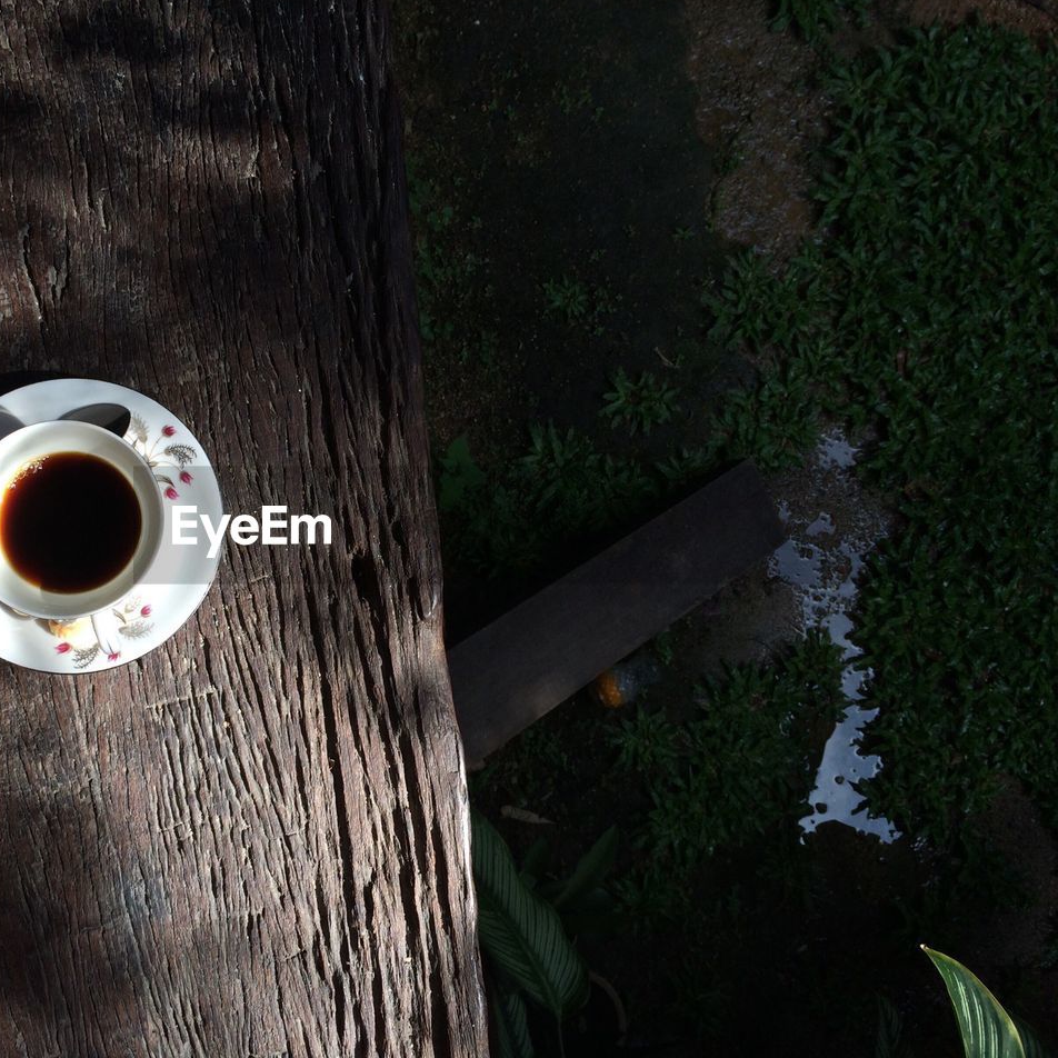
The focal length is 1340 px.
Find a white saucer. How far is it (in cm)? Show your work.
Location: (132, 610)
Edges: (7, 658), (155, 402)
Apparent size = √((155 - 7)² + (658 - 402)²) = 296 px
Real size ≈ 14.9 cm
Distance = focal length × real size / apparent size = 1340 × 14.9 / 296 = 67.5 cm
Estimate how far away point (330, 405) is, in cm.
70.6
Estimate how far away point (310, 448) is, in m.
0.705
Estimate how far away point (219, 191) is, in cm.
69.9
